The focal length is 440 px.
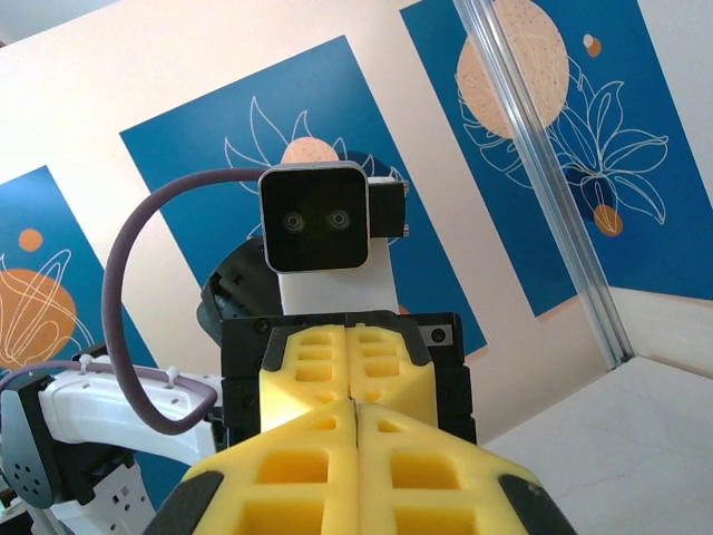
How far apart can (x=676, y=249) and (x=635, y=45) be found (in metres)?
0.290

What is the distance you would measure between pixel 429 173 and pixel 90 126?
0.569 m

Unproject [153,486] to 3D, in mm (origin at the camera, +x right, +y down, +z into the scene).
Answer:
(-346, 377, 746)

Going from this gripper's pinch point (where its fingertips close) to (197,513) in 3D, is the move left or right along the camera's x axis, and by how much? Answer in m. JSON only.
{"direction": "left", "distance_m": 0.021}

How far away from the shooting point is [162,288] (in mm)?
727

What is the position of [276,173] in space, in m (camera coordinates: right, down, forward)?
(-0.029, -0.035, 0.163)

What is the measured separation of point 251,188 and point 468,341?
47.9 centimetres

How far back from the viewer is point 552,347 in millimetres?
842

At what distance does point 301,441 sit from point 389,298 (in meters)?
0.120

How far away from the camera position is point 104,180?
27.71 inches

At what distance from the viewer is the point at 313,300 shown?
18.5 centimetres

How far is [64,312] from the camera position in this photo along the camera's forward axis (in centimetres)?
70.5

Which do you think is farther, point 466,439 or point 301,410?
point 466,439

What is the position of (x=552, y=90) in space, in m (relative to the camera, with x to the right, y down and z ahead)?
(0.327, -0.292, 0.717)

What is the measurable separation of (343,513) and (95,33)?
0.856m

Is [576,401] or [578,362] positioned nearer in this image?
[576,401]

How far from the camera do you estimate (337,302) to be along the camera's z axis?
7.34 inches

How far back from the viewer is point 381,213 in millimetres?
178

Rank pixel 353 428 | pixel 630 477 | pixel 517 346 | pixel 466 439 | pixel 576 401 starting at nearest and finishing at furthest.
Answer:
pixel 353 428
pixel 466 439
pixel 630 477
pixel 576 401
pixel 517 346

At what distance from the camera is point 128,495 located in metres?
0.407

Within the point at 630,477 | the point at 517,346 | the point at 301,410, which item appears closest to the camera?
the point at 301,410

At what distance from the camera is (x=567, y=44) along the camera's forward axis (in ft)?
2.116

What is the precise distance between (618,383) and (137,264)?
84.0 cm

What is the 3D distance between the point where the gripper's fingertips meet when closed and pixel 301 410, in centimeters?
1.7

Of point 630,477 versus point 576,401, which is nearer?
point 630,477

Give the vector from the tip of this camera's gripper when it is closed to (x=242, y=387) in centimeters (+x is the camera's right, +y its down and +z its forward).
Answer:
(-4.5, 1.3, 7.7)

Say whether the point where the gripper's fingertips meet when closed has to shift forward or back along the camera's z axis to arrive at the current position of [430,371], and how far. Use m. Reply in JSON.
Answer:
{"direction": "forward", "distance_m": 0.028}
